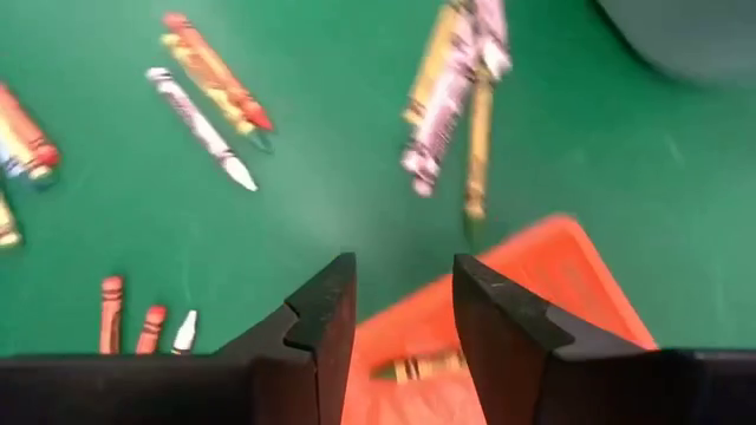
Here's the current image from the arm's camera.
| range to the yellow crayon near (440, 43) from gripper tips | 0.145 m. |
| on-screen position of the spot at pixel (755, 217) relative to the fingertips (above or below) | Above. |
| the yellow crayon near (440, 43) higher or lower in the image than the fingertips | Higher. |
